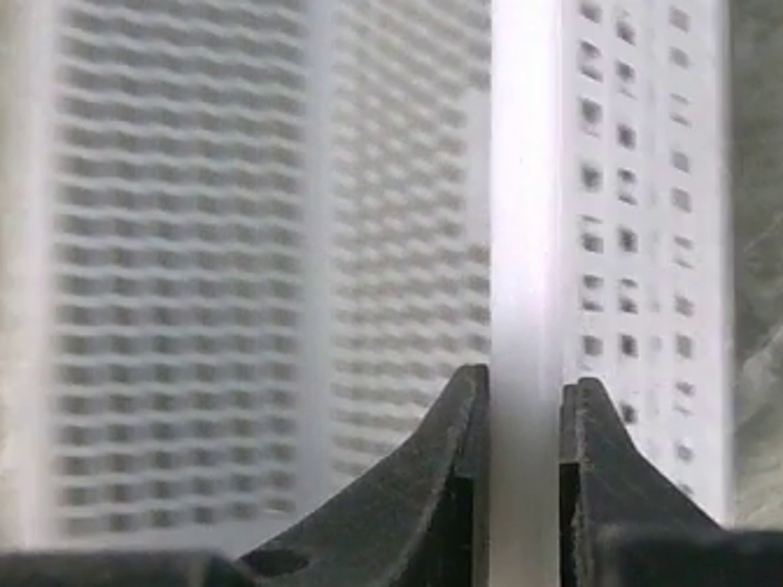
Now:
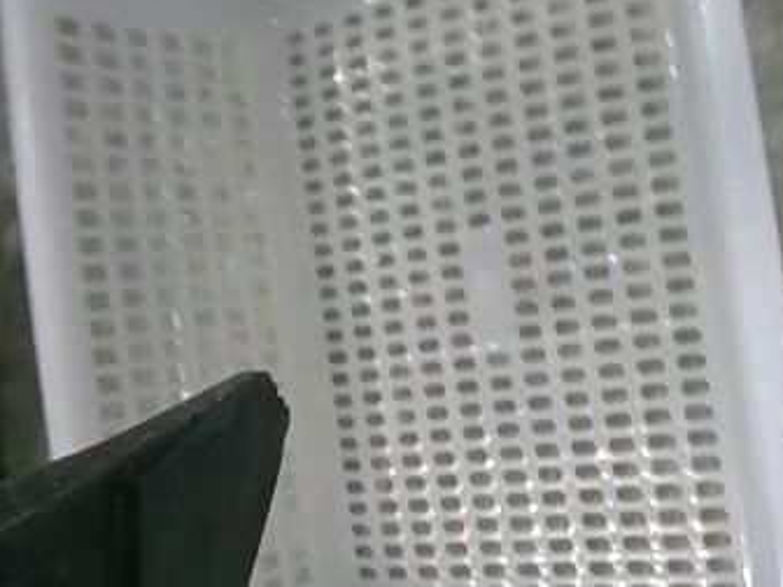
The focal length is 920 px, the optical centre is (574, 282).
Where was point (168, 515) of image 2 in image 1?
on the gripper
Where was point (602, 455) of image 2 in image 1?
out of view
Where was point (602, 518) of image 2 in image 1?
out of view
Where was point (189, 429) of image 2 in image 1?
on the gripper
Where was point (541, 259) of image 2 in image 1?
out of view
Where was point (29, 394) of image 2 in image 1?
out of view
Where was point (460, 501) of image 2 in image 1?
out of view
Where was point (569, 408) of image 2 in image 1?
out of view
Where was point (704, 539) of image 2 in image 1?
out of view
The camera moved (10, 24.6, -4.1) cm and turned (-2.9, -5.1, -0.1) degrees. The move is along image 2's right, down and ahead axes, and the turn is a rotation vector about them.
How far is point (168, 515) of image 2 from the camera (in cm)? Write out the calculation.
In image 1: it moves with the camera, so can't triangulate
Depth ~ 10.3 cm
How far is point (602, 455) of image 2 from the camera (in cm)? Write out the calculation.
In image 1: out of view, so can't triangulate
Depth ~ 36.0 cm
